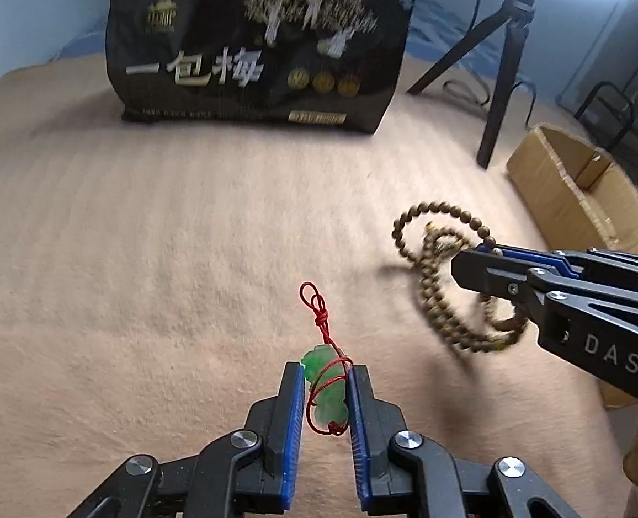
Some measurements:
Prompt: Is the distance from the camera to the beads greater than the distance to point [304, 90]? Yes or no?
Response: No.

Prompt: Is a black snack bag in the frame? Yes or no?
Response: Yes.

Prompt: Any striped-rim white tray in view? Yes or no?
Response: No.

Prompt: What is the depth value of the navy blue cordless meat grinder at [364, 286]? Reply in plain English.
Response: I don't see the navy blue cordless meat grinder anywhere in the frame.

Prompt: What is the distance between the camera and the green jade pendant? Reply in plain English.
Response: Maybe 11.4 cm.

Prompt: Are the camera and point [372, 480] separated by more than 3 cm? Yes or no?
Response: Yes.

